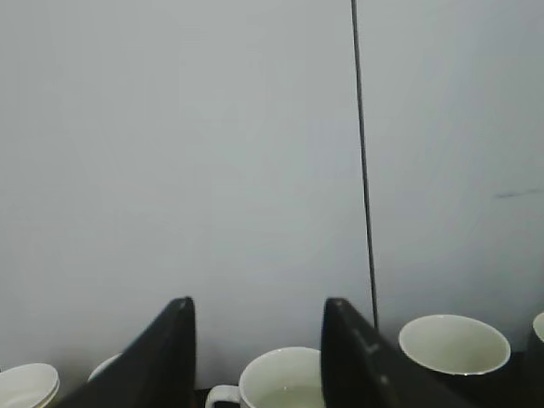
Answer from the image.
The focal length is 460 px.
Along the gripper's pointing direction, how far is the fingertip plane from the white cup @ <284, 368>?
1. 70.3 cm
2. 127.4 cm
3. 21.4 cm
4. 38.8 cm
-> 3. 21.4 cm
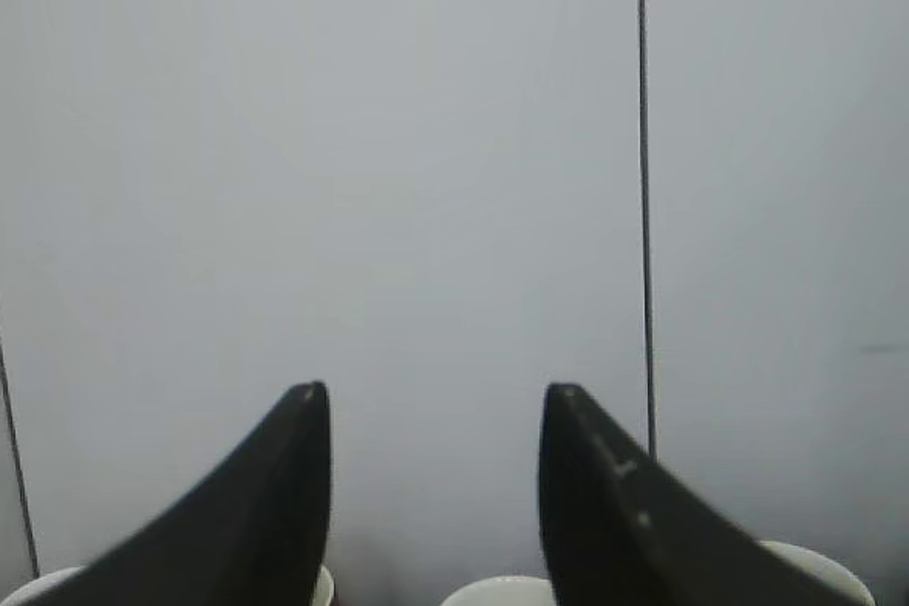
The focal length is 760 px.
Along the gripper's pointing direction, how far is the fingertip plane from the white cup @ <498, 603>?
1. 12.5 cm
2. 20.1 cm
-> 2. 20.1 cm
